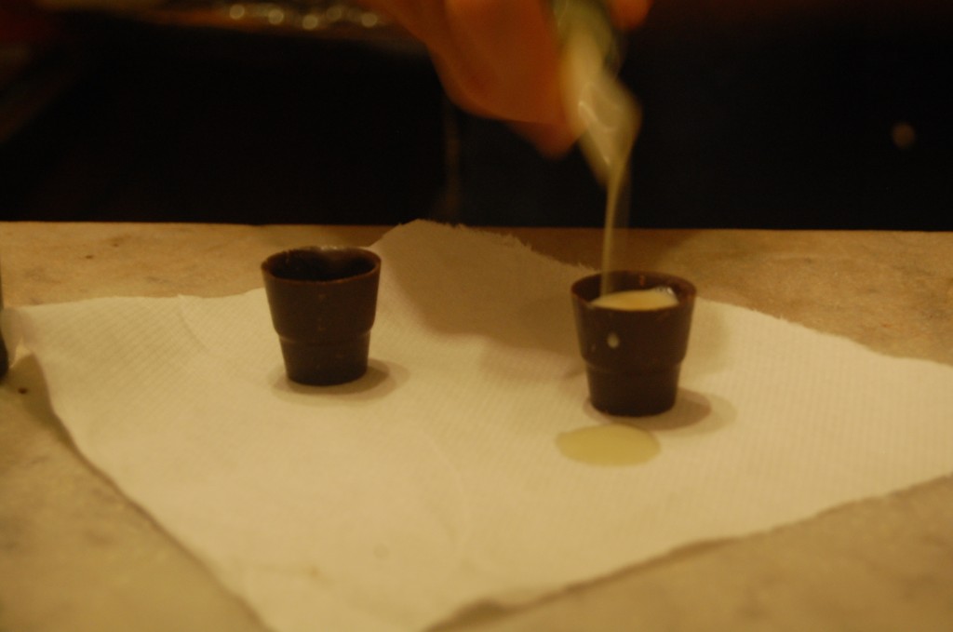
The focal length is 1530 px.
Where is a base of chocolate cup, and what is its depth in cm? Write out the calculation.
Pixel: (633, 391)
Endpoints: (589, 391), (677, 391)
Apparent size = 677 - 589 = 88 px
Real size ≈ 2.2 cm
Distance = focal length * real size / apparent size = 1530 * 2.2 / 88 = 38.3 cm
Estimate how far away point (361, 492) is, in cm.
34.1
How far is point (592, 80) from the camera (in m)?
0.416
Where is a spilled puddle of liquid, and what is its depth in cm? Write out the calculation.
Pixel: (608, 445)
Endpoints: (556, 444), (660, 446)
Apparent size = sqrt((660 - 556)^2 + (446 - 444)^2) = 104 px
Real size ≈ 2.5 cm
Distance = focal length * real size / apparent size = 1530 * 2.5 / 104 = 36.8 cm
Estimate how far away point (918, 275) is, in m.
0.471
